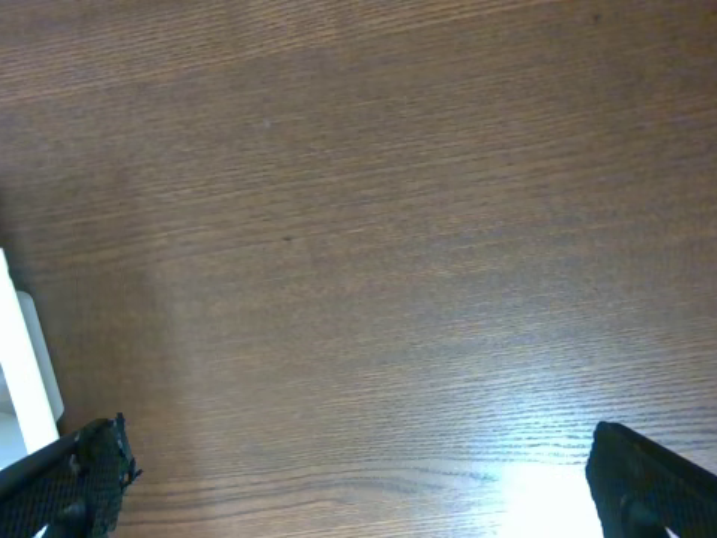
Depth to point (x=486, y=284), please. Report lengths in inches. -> 11.5 inches
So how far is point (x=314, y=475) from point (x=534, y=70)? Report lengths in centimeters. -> 28.1 centimeters
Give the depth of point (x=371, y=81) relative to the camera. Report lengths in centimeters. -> 28.3 centimeters
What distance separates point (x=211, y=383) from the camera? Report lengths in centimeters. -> 30.7 centimeters
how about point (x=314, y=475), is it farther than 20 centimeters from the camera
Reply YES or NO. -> YES
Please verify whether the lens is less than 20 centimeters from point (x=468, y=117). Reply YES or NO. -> NO
